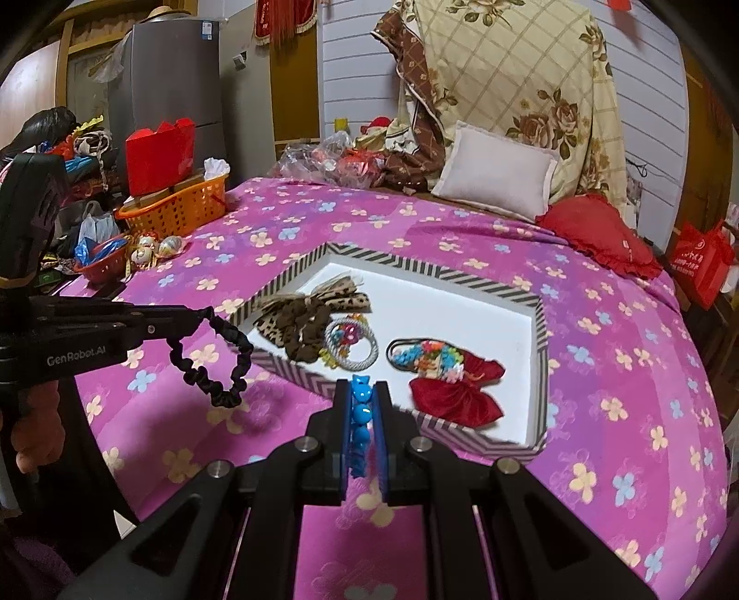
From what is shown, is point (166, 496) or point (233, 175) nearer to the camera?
point (166, 496)

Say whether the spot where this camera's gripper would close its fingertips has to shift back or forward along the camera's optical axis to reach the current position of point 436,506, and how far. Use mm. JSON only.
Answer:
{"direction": "back", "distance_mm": 77}

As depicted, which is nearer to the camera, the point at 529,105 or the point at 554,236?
the point at 554,236

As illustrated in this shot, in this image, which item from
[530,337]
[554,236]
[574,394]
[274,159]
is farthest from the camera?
[274,159]

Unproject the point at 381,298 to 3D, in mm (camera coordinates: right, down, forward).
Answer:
(32, -22, 370)

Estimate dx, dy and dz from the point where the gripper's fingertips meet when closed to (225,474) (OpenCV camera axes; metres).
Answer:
(-0.037, 0.007, -0.067)

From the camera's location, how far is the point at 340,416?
0.311 feet

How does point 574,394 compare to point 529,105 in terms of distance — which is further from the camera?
point 529,105

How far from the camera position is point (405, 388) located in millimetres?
261

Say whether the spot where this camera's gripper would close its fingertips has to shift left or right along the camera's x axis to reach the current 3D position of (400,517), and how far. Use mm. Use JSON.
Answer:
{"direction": "right", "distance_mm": 31}

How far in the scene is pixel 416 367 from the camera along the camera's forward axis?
10.79 inches

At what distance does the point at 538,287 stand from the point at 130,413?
599 millimetres

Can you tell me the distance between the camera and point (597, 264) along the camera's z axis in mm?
480

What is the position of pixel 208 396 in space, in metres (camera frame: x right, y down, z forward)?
(-0.151, 0.083, 0.251)

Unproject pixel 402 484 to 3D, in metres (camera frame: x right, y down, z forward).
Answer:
(0.012, 0.045, 0.065)

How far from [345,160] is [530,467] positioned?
42.97 inches

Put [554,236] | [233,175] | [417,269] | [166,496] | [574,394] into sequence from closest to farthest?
[166,496] < [574,394] < [417,269] < [554,236] < [233,175]

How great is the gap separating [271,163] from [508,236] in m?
1.48

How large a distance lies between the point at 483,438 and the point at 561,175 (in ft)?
3.46

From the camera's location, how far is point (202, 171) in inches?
24.26

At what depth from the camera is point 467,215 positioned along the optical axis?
63.4 centimetres

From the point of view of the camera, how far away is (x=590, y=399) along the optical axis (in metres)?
0.23

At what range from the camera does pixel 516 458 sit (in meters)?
0.18

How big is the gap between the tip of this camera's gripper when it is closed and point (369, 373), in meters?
0.15

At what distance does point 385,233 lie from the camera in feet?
1.74

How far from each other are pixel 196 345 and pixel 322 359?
0.16m

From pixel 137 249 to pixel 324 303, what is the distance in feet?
1.59
